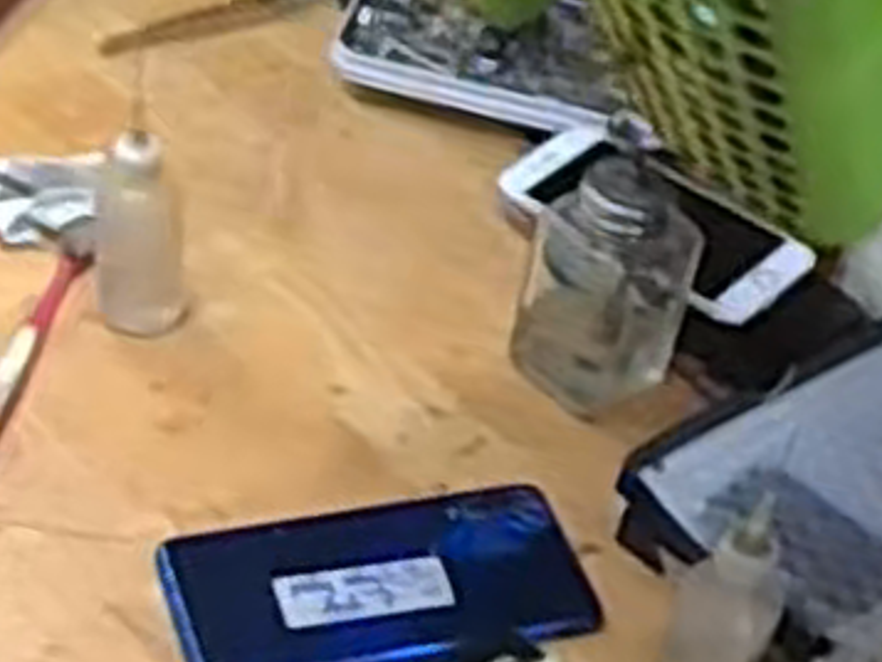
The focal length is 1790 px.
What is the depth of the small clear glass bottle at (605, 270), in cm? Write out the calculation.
Opposite edges: (639, 137), (561, 406)
Real span ≈ 11.5 cm
Apparent span = √((639 − 561)² + (406 − 137)²) = 280 px
Distance from the camera = focal length × real span ÷ apparent span = 1790 × 11.5 ÷ 280 = 73.5 cm
